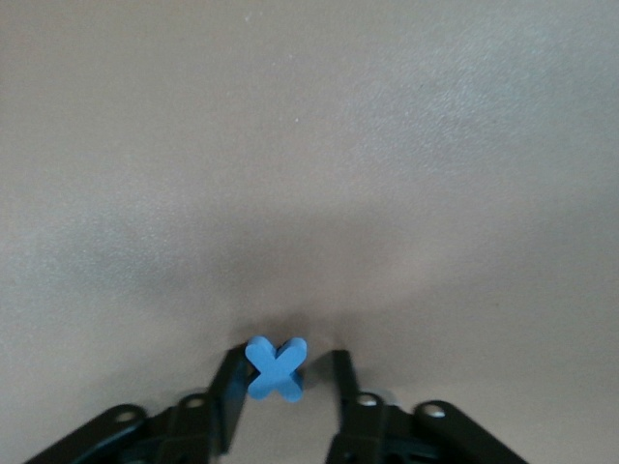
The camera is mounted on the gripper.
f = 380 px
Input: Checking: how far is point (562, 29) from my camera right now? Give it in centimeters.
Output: Point (562, 29) is at a depth of 14 cm.
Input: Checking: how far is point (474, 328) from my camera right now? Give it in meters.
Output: Seen from the camera, point (474, 328) lies at a depth of 0.15 m.
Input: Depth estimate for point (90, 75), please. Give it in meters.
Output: Point (90, 75) has a depth from the camera of 0.14 m.
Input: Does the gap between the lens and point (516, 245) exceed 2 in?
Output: yes
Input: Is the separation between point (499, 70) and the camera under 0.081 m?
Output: no
